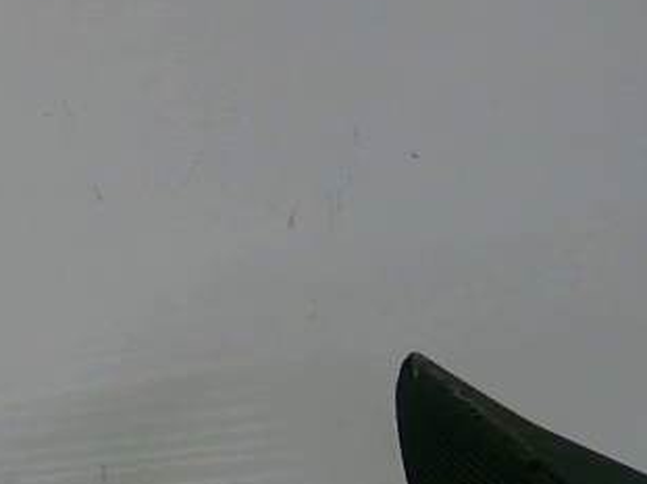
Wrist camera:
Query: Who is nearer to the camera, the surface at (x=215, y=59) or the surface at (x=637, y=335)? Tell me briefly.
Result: The surface at (x=637, y=335) is in front.
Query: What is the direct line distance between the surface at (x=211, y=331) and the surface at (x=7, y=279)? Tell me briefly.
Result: 70mm
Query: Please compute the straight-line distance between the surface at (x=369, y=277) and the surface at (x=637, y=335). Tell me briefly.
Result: I get 79mm.
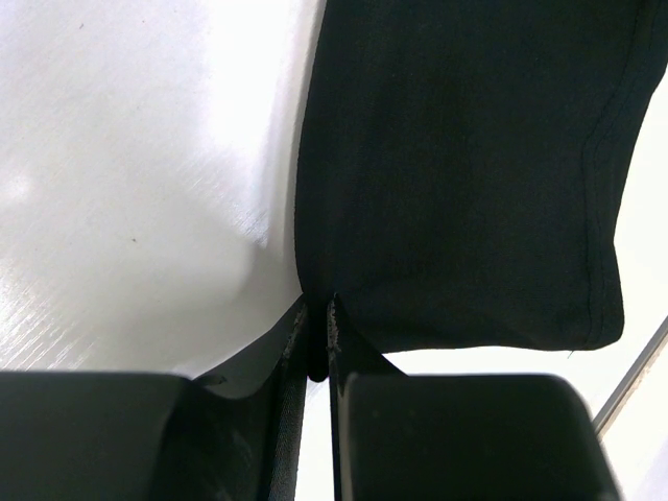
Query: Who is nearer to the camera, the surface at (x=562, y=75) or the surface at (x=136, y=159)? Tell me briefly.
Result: The surface at (x=136, y=159) is in front.
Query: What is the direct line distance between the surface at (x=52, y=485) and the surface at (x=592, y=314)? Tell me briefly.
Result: 225mm
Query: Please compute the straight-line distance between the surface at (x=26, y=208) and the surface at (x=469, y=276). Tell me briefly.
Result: I get 150mm.
